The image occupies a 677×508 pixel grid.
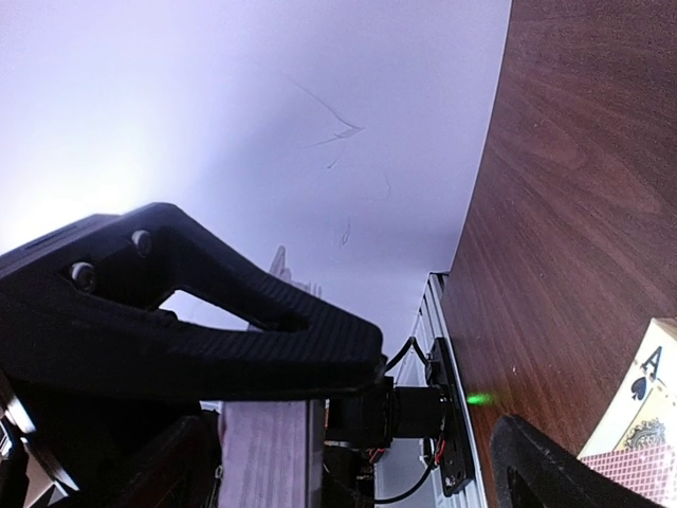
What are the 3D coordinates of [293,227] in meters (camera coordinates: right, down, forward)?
(-0.072, -0.035, 0.510)

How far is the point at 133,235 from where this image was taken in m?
0.079

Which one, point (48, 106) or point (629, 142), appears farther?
point (48, 106)

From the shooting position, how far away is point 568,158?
0.212m

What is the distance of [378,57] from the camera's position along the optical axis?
36.9cm

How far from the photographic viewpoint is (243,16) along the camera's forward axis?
0.348 m

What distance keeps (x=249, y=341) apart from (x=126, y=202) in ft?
1.815

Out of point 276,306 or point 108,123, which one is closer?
point 276,306

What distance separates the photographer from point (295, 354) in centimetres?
6.1

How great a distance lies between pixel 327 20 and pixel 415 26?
9.9cm

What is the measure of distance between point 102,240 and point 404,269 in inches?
19.55

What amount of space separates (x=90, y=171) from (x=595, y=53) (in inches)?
25.26

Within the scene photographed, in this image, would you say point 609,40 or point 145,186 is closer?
point 609,40

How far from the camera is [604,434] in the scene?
0.409ft

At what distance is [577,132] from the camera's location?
0.199 m

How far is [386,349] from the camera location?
0.648 meters

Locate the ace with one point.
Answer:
[645, 389]

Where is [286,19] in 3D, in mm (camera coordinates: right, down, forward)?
(-66, -267, 350)
